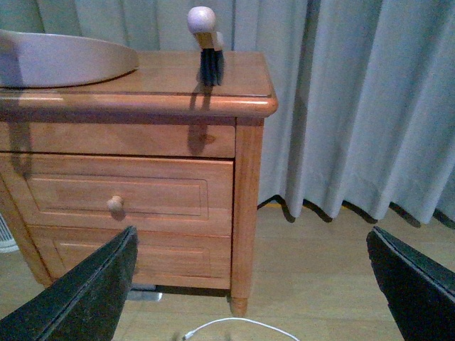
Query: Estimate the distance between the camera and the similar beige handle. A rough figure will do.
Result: approx. 17 inches
